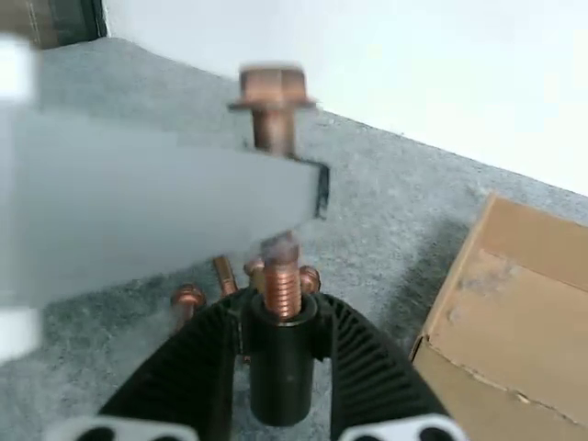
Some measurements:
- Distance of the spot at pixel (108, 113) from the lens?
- 44.1 cm.
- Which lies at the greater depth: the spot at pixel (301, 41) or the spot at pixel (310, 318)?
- The spot at pixel (301, 41).
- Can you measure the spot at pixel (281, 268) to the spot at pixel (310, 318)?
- 1.6 cm.
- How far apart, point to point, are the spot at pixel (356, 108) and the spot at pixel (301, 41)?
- 10.3 cm.
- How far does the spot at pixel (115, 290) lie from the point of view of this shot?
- 25.4 cm.
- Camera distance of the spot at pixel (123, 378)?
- 21.2 cm.
